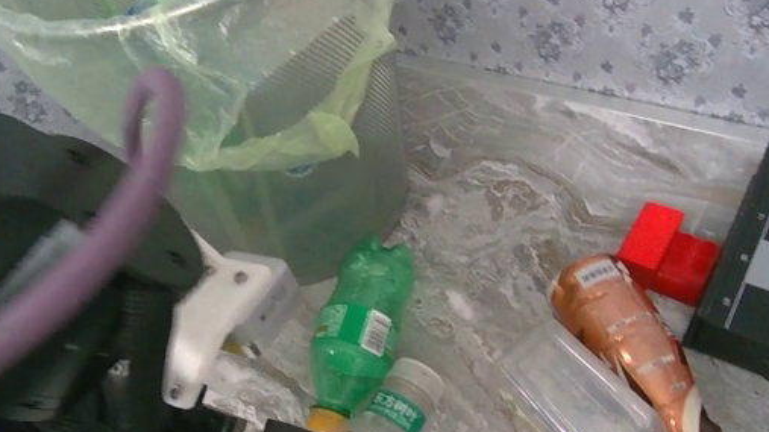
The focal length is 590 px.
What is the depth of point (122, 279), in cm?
14.4
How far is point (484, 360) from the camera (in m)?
0.452
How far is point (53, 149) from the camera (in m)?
0.151
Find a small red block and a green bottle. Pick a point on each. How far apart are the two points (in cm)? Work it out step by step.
Small red block: at (645, 246), depth ≈ 44.1 cm
Green bottle: at (360, 323), depth ≈ 42.5 cm
Offset in the image plane ≈ 22.1 cm
Depth offset = 44.1 - 42.5 = 1.6 cm
Straight-line distance = sqrt(offset in the image plane^2 + depth offset^2) = sqrt(22.1^2 + 1.6^2) = 22.2 cm
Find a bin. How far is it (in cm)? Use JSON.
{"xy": [278, 46], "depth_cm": 29.3}
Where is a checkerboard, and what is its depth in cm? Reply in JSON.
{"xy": [760, 319], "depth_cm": 38.1}
